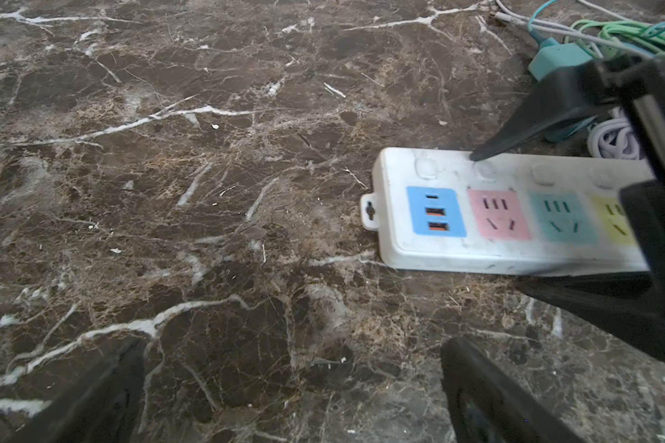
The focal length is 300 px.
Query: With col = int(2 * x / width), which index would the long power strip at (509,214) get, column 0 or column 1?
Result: column 1
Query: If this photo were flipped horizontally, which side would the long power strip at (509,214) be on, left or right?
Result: left
